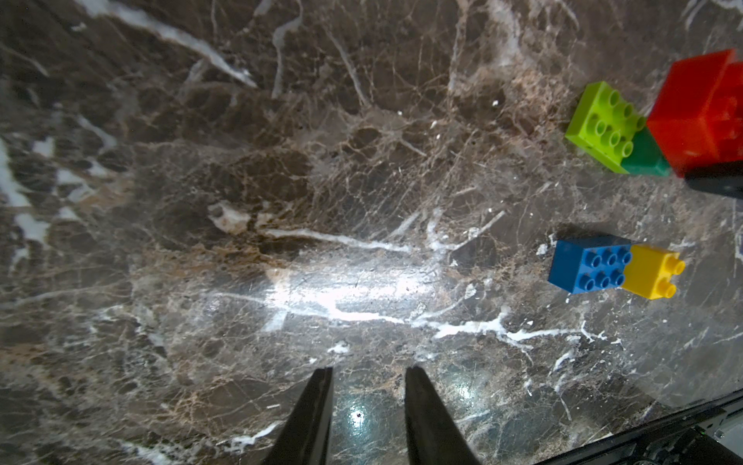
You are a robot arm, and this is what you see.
| remaining stroke from the jaw tips to the yellow brick at (656, 264) | 8.5 cm |
| the blue brick at (589, 262) or the lime brick at (607, 121) closer to end-of-arm tool | the blue brick |
| hand lateral shift for the yellow brick at (656, 264) | right 19.6 cm |
